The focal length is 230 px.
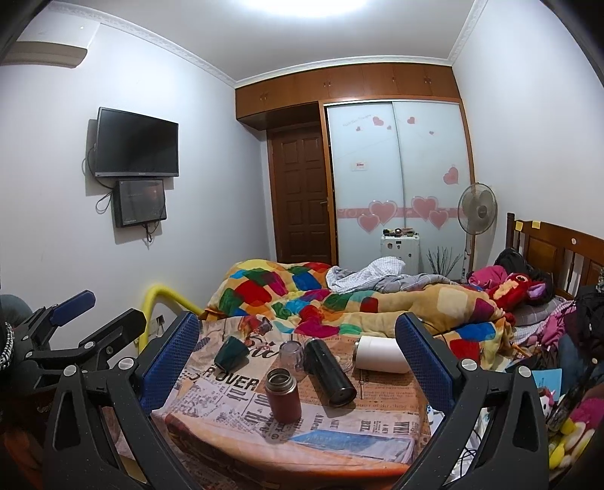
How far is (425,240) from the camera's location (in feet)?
6.845

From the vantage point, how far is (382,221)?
2219mm

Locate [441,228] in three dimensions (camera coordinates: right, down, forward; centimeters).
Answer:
(147.4, -20.5, 201.0)

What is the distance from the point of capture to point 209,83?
185.3cm

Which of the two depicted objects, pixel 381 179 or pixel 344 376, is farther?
pixel 381 179

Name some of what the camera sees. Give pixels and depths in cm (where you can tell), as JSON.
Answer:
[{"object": "clear glass", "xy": [291, 352]}, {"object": "black flask", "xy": [330, 371], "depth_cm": 44.6}, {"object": "white cup", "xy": [381, 354], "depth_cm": 45.7}, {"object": "red-brown flask", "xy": [282, 395], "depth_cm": 34.6}, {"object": "dark green cup", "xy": [231, 351], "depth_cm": 55.4}]

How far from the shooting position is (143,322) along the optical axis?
0.419 feet

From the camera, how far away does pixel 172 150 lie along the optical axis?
1467mm

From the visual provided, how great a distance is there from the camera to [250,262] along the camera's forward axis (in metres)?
1.382

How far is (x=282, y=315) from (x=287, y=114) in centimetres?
240.9

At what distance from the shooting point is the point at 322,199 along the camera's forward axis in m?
3.005

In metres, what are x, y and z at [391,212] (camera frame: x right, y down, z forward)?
(0.971, -0.366, 2.176)

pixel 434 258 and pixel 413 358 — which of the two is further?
pixel 434 258

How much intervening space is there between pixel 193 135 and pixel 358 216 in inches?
70.26

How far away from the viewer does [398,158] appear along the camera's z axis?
6.672 feet

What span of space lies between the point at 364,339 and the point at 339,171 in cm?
205.9

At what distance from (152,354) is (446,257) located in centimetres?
252.0

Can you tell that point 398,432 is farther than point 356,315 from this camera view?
No
